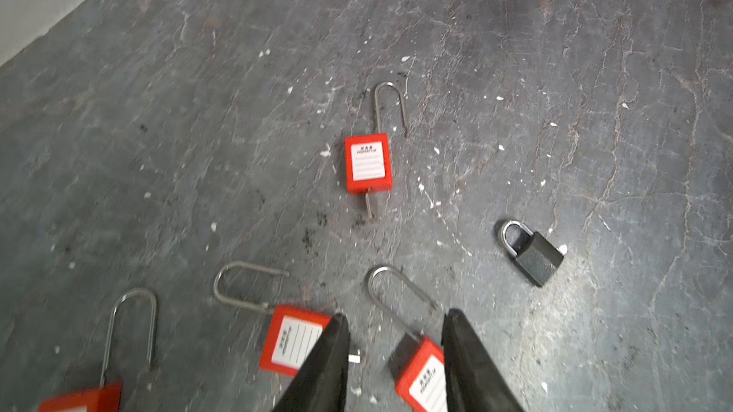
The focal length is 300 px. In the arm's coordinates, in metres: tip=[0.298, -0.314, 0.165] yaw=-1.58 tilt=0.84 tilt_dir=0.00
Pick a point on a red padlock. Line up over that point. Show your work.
Red padlock: pixel (367, 149)
Spot straight below the gripper: (393, 306)
Gap right in the picture ≈ -0.021 m
Gap up in the picture ≈ 0.119 m
Picture right, in the arm's axes = (cos(yaw), sin(yaw)) = (cos(-1.58), sin(-1.58)) = (-0.009, -1.000)
Picture up, in the arm's axes = (-sin(yaw), cos(yaw)) = (1.000, -0.009)
Move = gap right × picture right + gap up × picture up = -0.021 × (-0.009, -1.000) + 0.119 × (1.000, -0.009) = (0.119, 0.020) m
Goal = tip + move = (0.298, -0.314) + (0.119, 0.020) = (0.417, -0.294) m
Length of the move = √(0.119² + 0.020²) = 0.121 m
Already lined up (within 0.02 m)? 0.121 ≥ 0.02, so no
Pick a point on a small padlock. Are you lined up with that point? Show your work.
Small padlock: pixel (420, 382)
Spot straight below the gripper: (393, 306)
Gap right in the picture ≈ 0.019 m
Gap up in the picture ≈ -0.044 m
Picture right, in the arm's axes = (cos(yaw), sin(yaw)) = (cos(-1.58), sin(-1.58)) = (-0.009, -1.000)
Picture up, in the arm's axes = (-sin(yaw), cos(yaw)) = (1.000, -0.009)
Move = gap right × picture right + gap up × picture up = 0.019 × (-0.009, -1.000) + (-0.044) × (1.000, -0.009) = (-0.044, -0.019) m
Goal = tip + move = (0.298, -0.314) + (-0.044, -0.019) = (0.254, -0.333) m
Length of the move = √((-0.044)² + (-0.019)²) = 0.048 m
Lined up (within 0.02 m)? 0.048 ≥ 0.02, so no
